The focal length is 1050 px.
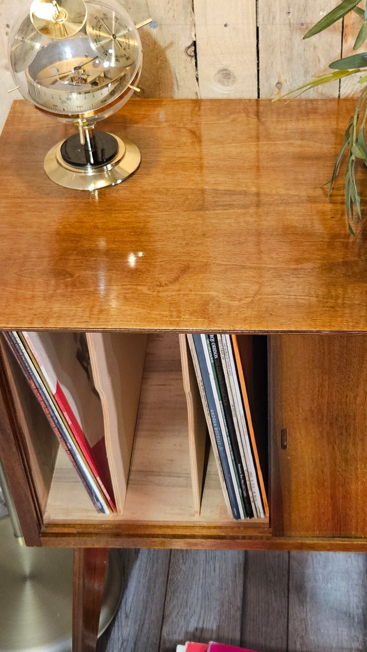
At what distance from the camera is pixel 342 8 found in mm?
1082

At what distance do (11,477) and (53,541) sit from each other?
0.13 m

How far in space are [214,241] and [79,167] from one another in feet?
0.69

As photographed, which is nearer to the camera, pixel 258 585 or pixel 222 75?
pixel 222 75

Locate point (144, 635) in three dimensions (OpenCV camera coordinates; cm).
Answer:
(-6, 50, 170)

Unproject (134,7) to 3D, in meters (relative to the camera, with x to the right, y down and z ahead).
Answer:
(-0.06, -0.41, 1.37)

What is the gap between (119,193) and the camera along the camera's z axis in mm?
1243

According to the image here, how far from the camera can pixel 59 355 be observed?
1.26 meters

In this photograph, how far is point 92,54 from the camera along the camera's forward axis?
123 centimetres

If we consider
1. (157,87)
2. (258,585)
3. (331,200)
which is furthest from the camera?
(258,585)

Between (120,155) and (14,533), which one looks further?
(14,533)

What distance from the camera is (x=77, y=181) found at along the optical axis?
126 cm

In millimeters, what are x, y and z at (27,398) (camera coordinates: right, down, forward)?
(-194, 91, 1323)

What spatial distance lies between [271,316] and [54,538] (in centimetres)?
50

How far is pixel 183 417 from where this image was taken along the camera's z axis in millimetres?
1481

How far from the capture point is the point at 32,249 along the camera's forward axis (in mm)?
1189

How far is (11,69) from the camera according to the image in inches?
49.9

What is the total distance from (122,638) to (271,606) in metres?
0.25

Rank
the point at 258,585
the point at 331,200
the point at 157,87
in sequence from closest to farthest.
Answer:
the point at 331,200
the point at 157,87
the point at 258,585

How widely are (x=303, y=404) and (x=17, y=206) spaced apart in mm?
405

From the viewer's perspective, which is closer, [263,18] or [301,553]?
[263,18]

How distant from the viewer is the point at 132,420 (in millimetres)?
1462

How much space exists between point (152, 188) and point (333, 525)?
48cm
